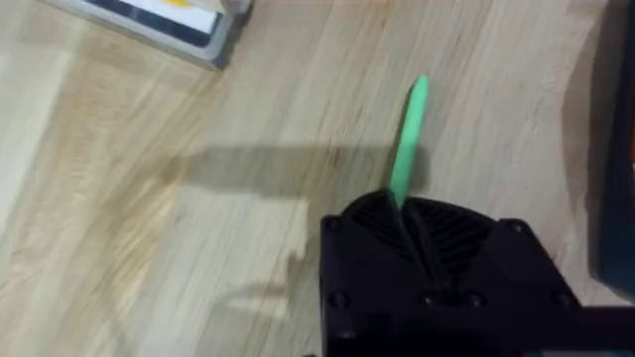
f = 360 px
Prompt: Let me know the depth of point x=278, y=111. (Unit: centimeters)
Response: ~22.5 centimeters

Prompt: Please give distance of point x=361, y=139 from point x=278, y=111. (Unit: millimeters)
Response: ~55 millimeters

